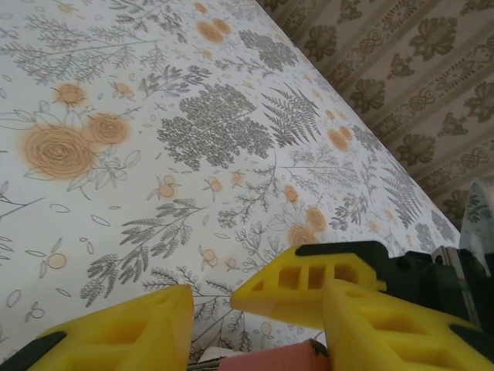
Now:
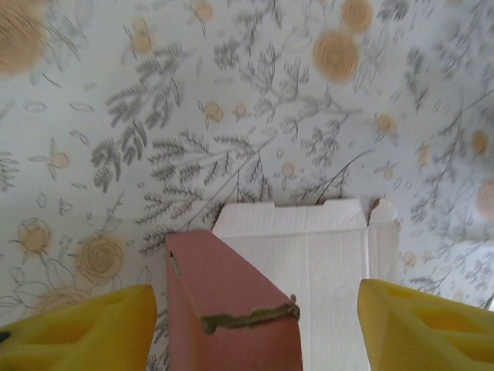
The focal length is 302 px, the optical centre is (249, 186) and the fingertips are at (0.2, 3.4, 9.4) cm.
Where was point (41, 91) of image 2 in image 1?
[71, 198]
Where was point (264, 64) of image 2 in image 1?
[253, 233]
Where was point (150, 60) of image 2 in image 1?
[169, 204]
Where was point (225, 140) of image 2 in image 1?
[216, 285]
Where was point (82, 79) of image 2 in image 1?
[110, 200]
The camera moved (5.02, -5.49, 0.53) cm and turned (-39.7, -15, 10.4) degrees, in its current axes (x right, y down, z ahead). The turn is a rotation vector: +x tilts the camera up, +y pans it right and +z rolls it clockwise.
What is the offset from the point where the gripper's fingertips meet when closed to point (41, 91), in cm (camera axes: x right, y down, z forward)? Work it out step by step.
Same point in image 1: (71, 198)
Lens distortion: small
Corrected for the turn = (71, 198) rotated by (39.7, 15, -10.4) degrees = (129, 1)
Parallax in y = 1 - 91 = -90 px
Pixels from centre = 1 - 186 = -185 px
Depth = (focal length * move down - pixels from centre * move ahead) / parallax = (302 * (-5.49) - (-185) * 0.53) / (-90) = (-1657.98 - (-98.05)) / (-90) = -1559.93 / (-90) = 17.3 cm
Right of the camera ~ -12.1 cm
Down from the camera ~ -5.5 cm
From the fingertips = (right, down, depth) - fingertips = (-12.1, -5.5, 17.3) - (0.2, 3.4, 9.4) = (-12.3, -8.9, 7.9) cm
Would closing now pinch that exact spot? no
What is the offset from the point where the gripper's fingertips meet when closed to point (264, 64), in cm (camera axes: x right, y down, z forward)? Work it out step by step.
Same point in image 1: (253, 233)
Lens distortion: small
Corrected for the turn = (253, 233) rotated by (39.7, 15, -10.4) degrees = (332, -8)
Parallax in y = -8 - 64 = -72 px
Pixels from centre = -8 - 186 = -194 px
Depth = (focal length * move down - pixels from centre * move ahead) / parallax = (302 * (-5.49) - (-194) * 0.53) / (-72) = (-1657.98 - (-102.82)) / (-72) = -1555.16 / (-72) = 21.6 cm
Right of the camera = (x - centre x) * depth / focal length = (264 - 249) * 21.6 / 302 = 1.1 cm
Down from the camera = (y - centre y) * depth / focal length = (64 - 186) * 21.6 / 302 = -8.7 cm
From the fingertips = (right, down, depth) - fingertips = (1.1, -8.7, 21.6) - (0.2, 3.4, 9.4) = (0.9, -12.1, 12.2) cm
Would closing now pinch that exact spot? no
